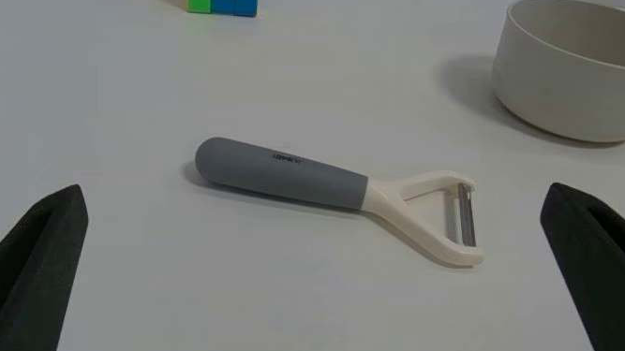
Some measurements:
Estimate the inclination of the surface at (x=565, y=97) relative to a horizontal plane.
81°.
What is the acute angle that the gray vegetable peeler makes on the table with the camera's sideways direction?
6°.
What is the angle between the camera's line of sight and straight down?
55°.
